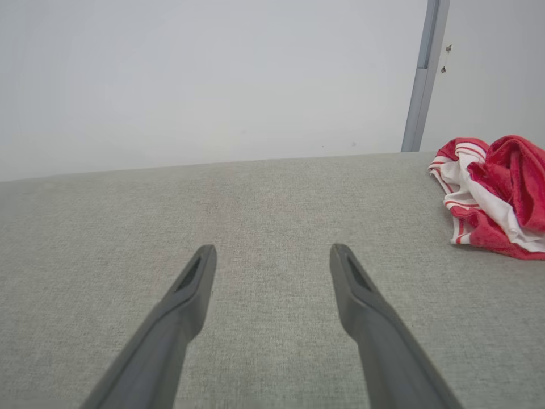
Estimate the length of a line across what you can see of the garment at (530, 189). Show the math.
Actual span ≈ 9.5 cm
Endpoints: (526, 259), (533, 144)
Apparent span = √((533 - 526)² + (259 - 144)²) = 115 px
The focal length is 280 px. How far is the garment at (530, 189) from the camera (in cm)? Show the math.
Depth = focal length × actual span / apparent span = 280 × 9.5 / 115 = 23.1 cm
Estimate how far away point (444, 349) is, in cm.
17.0
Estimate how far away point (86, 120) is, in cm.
57.2
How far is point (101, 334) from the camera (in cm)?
19.4
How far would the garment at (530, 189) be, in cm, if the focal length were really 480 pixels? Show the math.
Depth = focal length × actual span / apparent span = 480 × 9.5 / 115 = 39.7 cm
